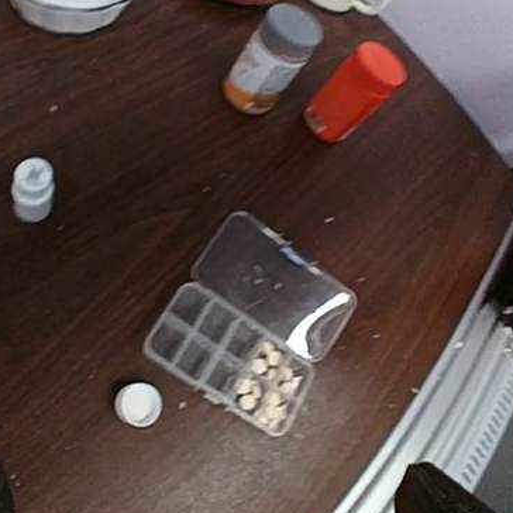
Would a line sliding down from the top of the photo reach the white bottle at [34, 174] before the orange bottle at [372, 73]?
No

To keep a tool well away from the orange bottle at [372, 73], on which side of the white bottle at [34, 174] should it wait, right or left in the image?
Left

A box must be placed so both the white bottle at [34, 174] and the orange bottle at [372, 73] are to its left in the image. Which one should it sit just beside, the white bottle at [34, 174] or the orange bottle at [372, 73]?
The orange bottle

